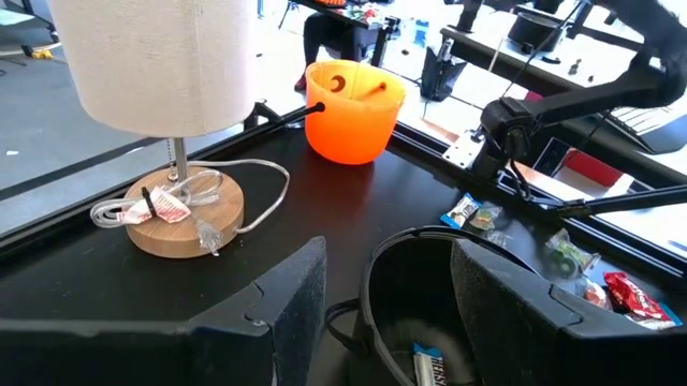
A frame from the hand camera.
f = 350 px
Q: Work out whether point (479,253) or point (482,119) is the more distant one.
A: point (482,119)
Q: Who's closer to the camera, point (27,309) or point (494,278)?
A: point (494,278)
Q: Camera distance of point (274,49) (cm)?
A: 338.2 centimetres
Q: Between point (428,216) and point (474,330), what's closest to the camera?
A: point (474,330)
Q: Can you estimate how far point (494,278) is from point (274,49) (cm)?
A: 368.5 centimetres
Q: Please give distance of point (479,253) from point (482,119). Report lengths in cm.
A: 58.1 centimetres
